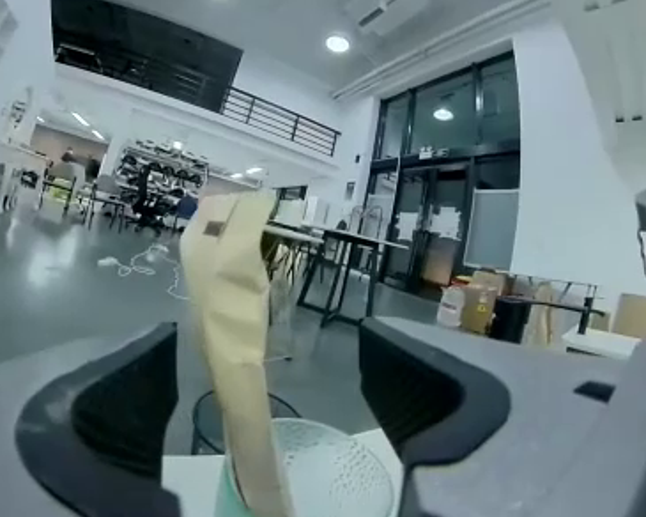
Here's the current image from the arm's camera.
[request] How far from the camera would you say the spot at <494, 46> is? Use metres. Return JSON.
[reply] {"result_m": 3.55}
[request] How far from the camera would you say the spot at <126, 115> is? Use metres. Return JSON.
[reply] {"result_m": 4.06}
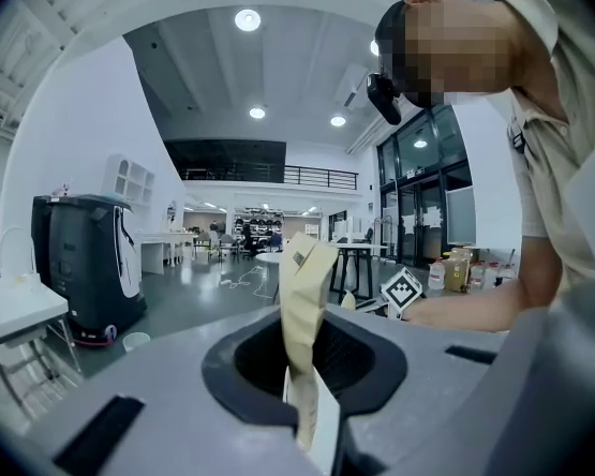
[request] How far from the camera would you say the spot at <428, 210> is? Use metres. Return JSON.
[reply] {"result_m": 3.69}
[request] How far from the camera would you say the spot at <264, 135> is? Use metres. Return JSON.
[reply] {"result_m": 6.01}
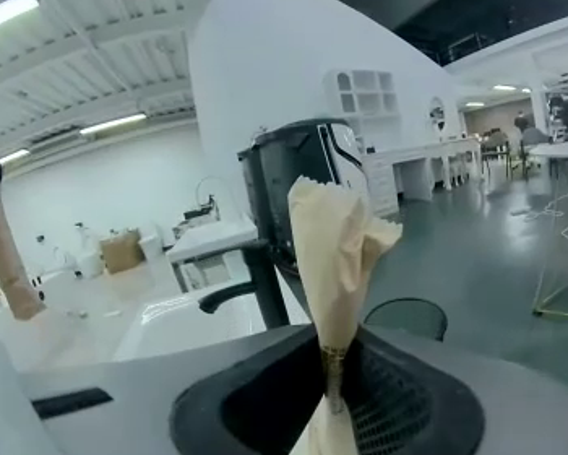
[request] How far from the camera would you say the spot at <153, 242> is? Use metres. Return JSON.
[reply] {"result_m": 5.03}
[request] How far from the camera would you say the spot at <435, 23> is? Use metres. Return JSON.
[reply] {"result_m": 5.33}
